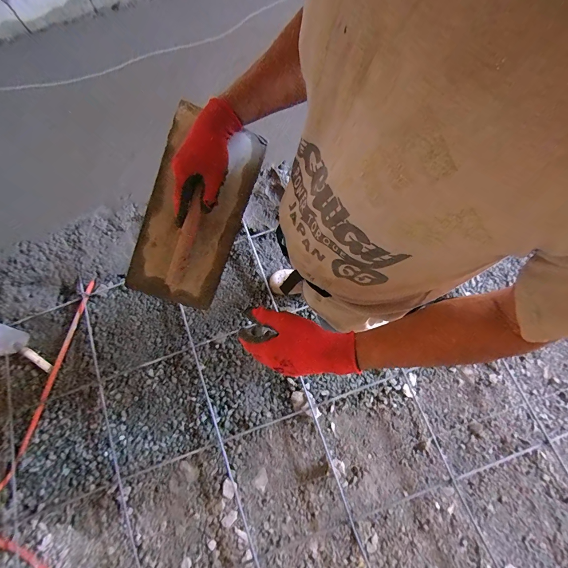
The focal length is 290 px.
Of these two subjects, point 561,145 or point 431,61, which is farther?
point 431,61

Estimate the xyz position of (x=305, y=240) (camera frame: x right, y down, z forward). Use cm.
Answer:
(2.8, -5.8, 39.0)

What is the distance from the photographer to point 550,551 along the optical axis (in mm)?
1077

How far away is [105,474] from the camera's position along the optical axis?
3.838 feet

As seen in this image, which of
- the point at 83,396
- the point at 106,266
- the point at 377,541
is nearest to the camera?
the point at 377,541

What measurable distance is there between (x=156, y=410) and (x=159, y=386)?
9.8 cm

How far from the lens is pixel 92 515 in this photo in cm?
114.4

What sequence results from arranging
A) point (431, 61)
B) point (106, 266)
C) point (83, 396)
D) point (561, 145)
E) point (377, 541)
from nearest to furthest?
point (561, 145) < point (431, 61) < point (377, 541) < point (83, 396) < point (106, 266)

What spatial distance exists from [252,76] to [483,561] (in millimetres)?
1669

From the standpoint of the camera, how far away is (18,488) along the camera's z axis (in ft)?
3.74

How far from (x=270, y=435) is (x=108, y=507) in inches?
26.69

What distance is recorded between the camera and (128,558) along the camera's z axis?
1108 millimetres

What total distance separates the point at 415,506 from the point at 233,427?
2.532 ft

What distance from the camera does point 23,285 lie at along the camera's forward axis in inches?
51.60

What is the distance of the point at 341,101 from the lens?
241mm

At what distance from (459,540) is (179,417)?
117.3 cm

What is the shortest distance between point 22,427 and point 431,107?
170.7 cm

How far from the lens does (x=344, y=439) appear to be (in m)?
1.22

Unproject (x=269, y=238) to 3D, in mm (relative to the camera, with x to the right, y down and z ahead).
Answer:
(-70, -222, 1425)

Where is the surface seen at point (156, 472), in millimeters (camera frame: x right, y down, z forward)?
(-509, 753, 1176)

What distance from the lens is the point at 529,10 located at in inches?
5.03

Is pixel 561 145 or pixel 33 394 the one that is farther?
pixel 33 394

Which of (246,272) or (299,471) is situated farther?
(246,272)
